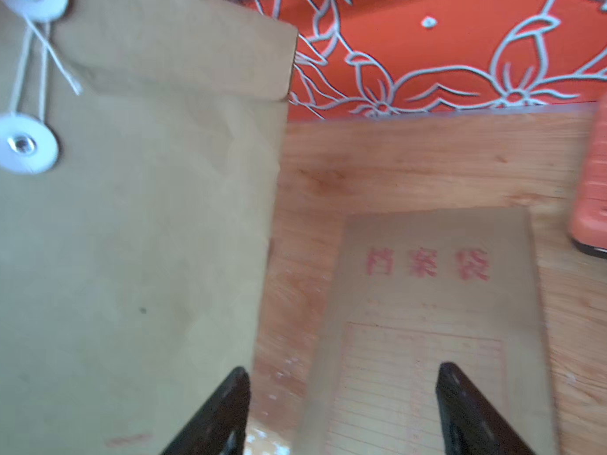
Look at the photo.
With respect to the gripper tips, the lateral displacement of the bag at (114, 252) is 5 inches to the left.
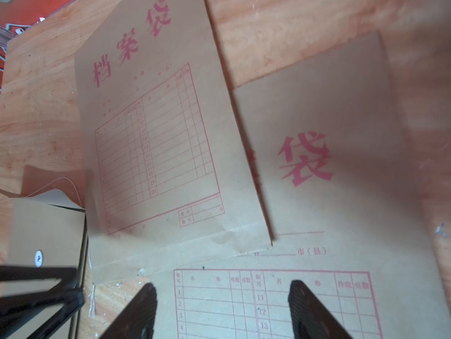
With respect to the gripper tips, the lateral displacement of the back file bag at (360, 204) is 4 inches to the right.
